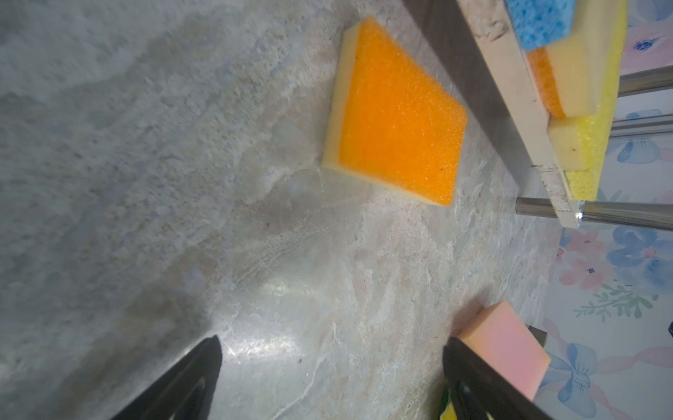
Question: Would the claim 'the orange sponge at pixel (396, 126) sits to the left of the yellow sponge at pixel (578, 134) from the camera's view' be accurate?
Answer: yes

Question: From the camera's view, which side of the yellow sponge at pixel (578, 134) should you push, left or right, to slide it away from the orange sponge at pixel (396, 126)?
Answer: left

